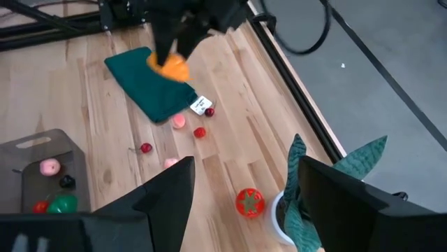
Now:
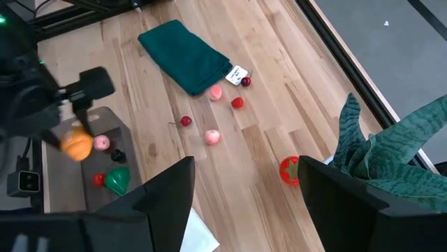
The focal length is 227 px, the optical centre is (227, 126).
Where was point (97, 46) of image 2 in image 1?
[59, 64]
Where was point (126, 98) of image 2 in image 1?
[84, 121]
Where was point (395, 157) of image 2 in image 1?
hidden
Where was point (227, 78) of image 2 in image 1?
[191, 107]
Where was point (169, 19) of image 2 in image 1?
[139, 46]
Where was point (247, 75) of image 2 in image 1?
[211, 106]
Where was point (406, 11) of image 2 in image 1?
[359, 57]
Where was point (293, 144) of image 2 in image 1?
[251, 175]
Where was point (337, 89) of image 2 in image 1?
[295, 126]
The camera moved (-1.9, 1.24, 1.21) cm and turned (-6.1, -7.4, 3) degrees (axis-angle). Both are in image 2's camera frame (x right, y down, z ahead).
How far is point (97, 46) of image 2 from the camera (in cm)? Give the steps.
In image 1: (59, 64)
Lens distortion: small
Without the rotation = (59, 64) rotated by (6.1, 7.4, -3) degrees = (93, 51)
Disparity in y = 51 - 46 = 5 px, too small to triangulate
Depth by eye ≈ 62.7 cm
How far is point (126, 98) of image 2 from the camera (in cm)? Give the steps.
In image 1: (84, 121)
Lens distortion: small
Without the rotation = (84, 121) rotated by (6.1, 7.4, -3) degrees = (121, 104)
Disparity in y = 104 - 98 = 6 px, too small to triangulate
Depth by eye ≈ 55.4 cm
